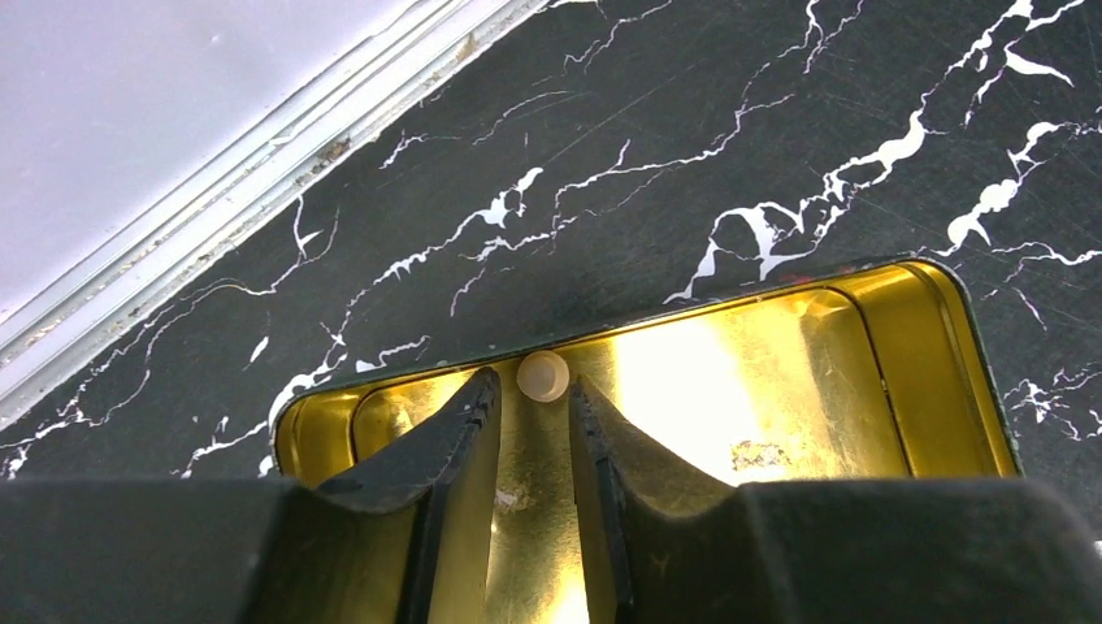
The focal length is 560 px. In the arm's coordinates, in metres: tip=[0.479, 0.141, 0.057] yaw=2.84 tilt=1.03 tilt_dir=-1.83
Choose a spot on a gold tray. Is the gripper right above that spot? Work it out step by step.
Gold tray: at (812, 380)
Where the gripper would land: (539, 387)
Gap right in the picture ≈ 0.086 m
Gap up in the picture ≈ 0.002 m
Picture right, in the arm's axes = (cos(yaw), sin(yaw)) = (cos(2.84), sin(2.84)) = (-0.955, 0.297)
Picture up, in the arm's axes = (-sin(yaw), cos(yaw)) = (-0.297, -0.955)
Move = gap right · picture right + gap up · picture up = 0.086 · (-0.955, 0.297) + 0.002 · (-0.297, -0.955) = (-0.083, 0.024) m
Target = tip + move = (0.479, 0.141) + (-0.083, 0.024) = (0.396, 0.165) m
Distance to move = √((-0.083)² + 0.024²) = 0.086 m
Lined up (within 0.02 m)? 0.086 ≥ 0.02, so no
